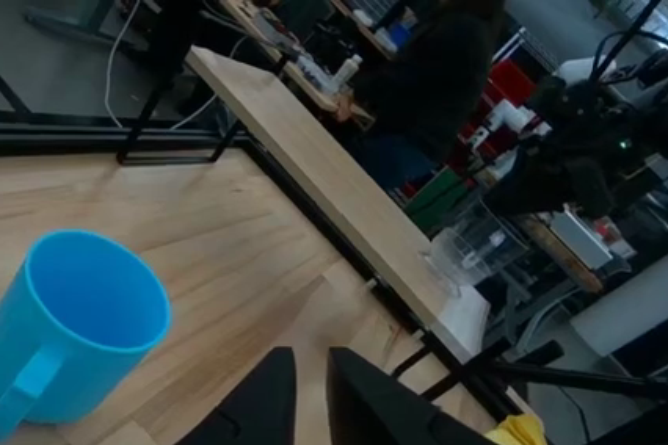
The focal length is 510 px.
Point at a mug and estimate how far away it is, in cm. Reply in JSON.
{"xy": [71, 345], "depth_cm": 24.3}
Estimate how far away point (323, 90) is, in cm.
219.4
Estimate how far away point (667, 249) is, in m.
4.112
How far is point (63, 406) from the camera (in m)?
0.282
